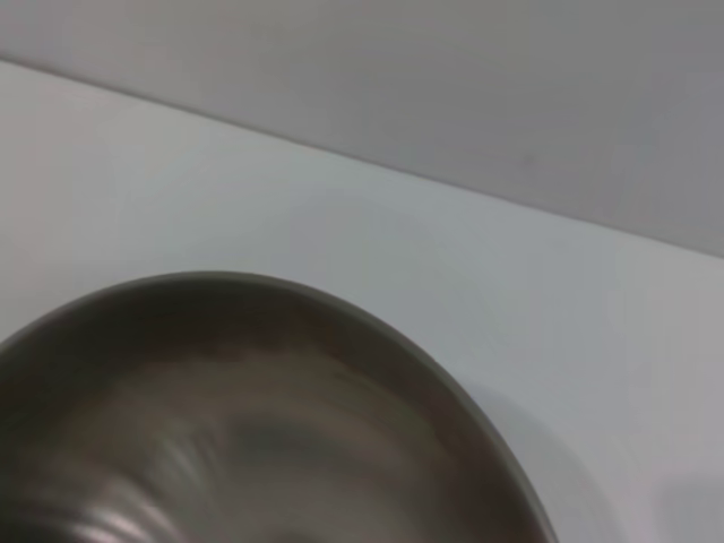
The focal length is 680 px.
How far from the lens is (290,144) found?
0.431m

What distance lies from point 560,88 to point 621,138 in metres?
0.043

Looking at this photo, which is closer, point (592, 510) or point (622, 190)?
point (592, 510)

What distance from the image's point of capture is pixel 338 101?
1.293 feet

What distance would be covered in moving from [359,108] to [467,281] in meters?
0.117

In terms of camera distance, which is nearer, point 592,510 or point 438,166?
point 592,510

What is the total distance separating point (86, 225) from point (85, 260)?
0.083ft

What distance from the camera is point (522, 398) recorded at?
33.5 cm

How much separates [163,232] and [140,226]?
0.55 inches

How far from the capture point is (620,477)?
31.4 cm

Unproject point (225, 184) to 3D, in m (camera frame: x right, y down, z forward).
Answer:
(-0.086, -0.052, 0.408)

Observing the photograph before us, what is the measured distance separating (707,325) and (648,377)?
4.9cm

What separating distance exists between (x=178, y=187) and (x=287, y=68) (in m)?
0.095

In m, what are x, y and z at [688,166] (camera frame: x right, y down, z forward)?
(0.164, -0.055, 0.357)

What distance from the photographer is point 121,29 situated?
406 millimetres

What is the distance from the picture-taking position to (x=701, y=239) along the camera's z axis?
392mm

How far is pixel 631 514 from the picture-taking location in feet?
0.997

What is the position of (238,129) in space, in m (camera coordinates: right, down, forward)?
(-0.084, -0.091, 0.436)

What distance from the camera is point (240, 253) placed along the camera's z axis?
37.8 centimetres

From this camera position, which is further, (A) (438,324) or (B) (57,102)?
(B) (57,102)

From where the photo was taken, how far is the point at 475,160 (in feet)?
1.300
